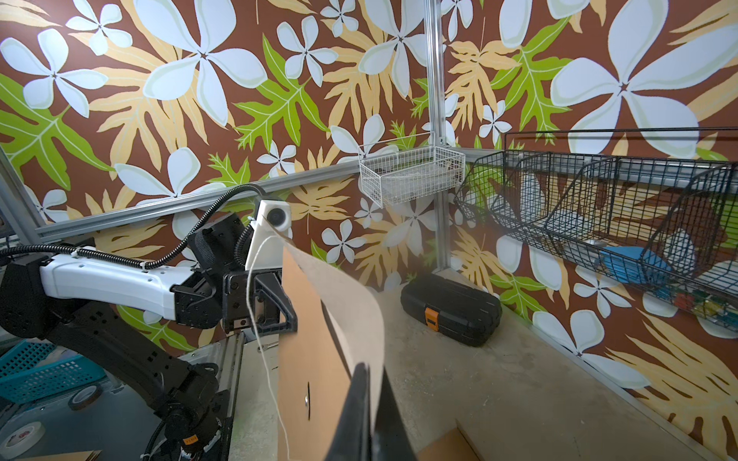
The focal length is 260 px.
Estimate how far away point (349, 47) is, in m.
0.688
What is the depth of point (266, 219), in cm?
30.1
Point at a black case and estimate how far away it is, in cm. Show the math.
Location: (459, 311)
Endpoints: (440, 332), (459, 283)
Apparent size = sqrt((459 - 440)^2 + (332 - 283)^2) = 53 px
True size ≈ 14.2 cm
Distance = focal length * true size / apparent size = 260 * 14.2 / 53 = 69.7 cm
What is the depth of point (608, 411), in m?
0.458
